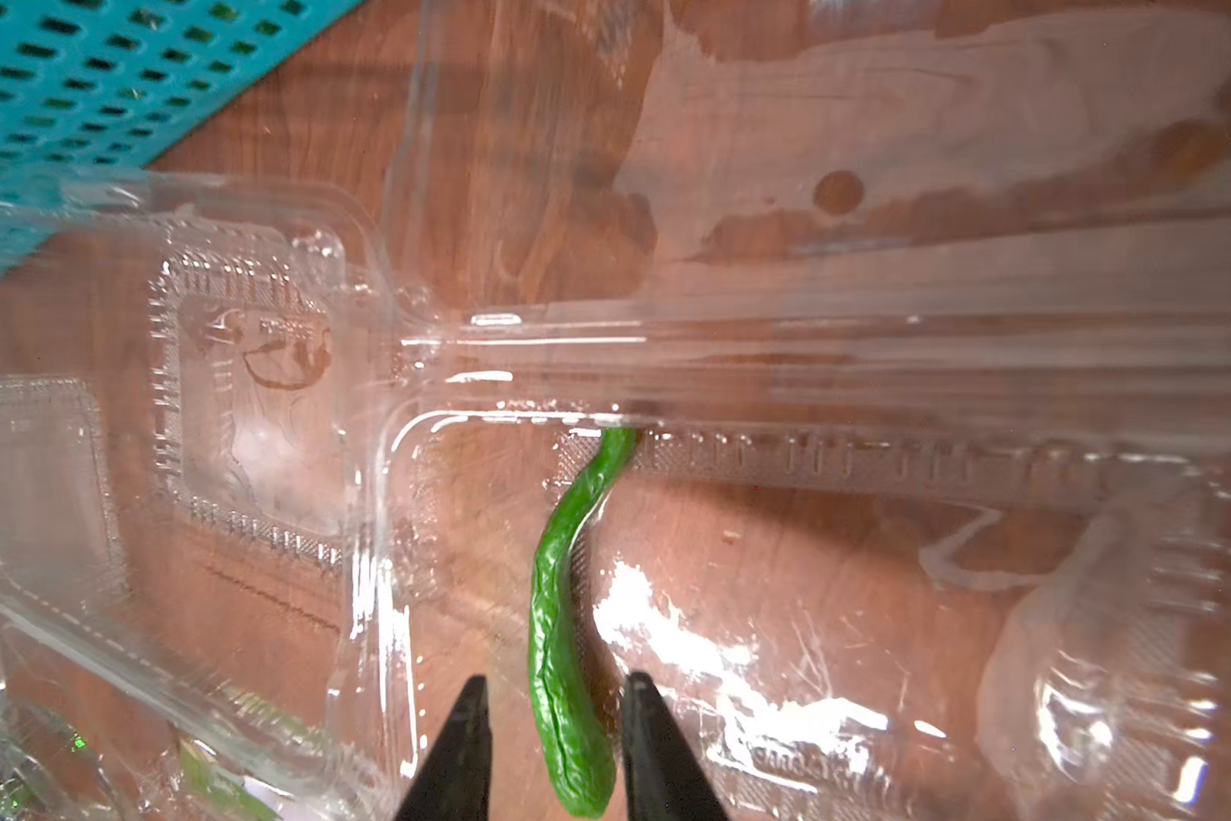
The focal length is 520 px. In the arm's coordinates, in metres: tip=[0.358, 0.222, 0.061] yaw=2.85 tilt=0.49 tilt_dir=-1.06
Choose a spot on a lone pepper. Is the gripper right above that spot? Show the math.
Lone pepper: pixel (553, 623)
Going straight down, the gripper lands at: (639, 591)
Error right in the image ≈ -0.022 m
Error up in the image ≈ -0.009 m
Image right, in the arm's axes = (cos(yaw), sin(yaw)) = (cos(2.85), sin(2.85)) = (-0.958, 0.287)
Image up, in the arm's axes = (-sin(yaw), cos(yaw)) = (-0.287, -0.958)
Move = error right · image right + error up · image up = -0.022 · (-0.958, 0.287) + (-0.009) · (-0.287, -0.958) = (0.024, 0.002) m
Goal = tip + move = (0.358, 0.222) + (0.024, 0.002) = (0.382, 0.224) m
Distance to move = √(0.024² + 0.002²) = 0.024 m
Lined up (within 0.02 m)? 0.024 ≥ 0.02, so no
